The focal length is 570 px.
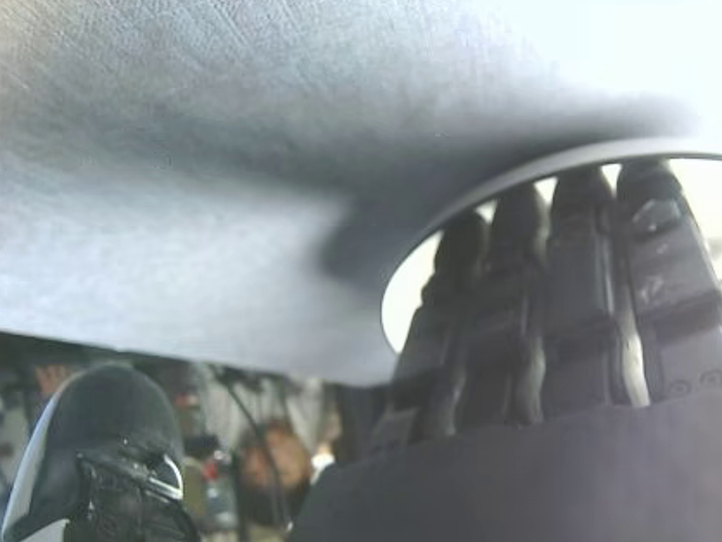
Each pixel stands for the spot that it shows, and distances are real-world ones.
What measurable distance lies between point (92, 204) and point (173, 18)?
0.262 feet

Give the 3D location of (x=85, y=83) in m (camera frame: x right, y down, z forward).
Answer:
(-0.053, -0.036, 0.124)

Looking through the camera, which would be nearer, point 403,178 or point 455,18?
point 455,18

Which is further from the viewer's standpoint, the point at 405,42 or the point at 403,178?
the point at 403,178

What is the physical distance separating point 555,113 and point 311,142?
0.221ft

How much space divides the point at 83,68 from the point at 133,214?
67mm

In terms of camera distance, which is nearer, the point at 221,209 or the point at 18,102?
the point at 18,102

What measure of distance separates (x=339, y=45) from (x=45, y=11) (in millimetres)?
50

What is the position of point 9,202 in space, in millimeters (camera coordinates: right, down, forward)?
(-91, -17, 164)

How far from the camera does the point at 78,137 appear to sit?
0.461 ft

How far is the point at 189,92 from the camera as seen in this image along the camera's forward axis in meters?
0.13

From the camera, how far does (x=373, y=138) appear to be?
159mm

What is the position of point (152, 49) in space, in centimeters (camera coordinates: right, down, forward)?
(-3.8, -4.1, 11.7)

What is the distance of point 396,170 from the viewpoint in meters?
0.18

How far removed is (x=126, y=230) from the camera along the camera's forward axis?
19.2 cm

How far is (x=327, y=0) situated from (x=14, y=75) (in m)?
0.06

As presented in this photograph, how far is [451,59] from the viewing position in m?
0.13

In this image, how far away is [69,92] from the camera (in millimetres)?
126

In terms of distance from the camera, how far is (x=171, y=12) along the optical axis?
0.11 meters

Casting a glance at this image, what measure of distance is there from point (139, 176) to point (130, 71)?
0.144ft

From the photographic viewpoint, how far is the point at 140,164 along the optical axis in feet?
0.51
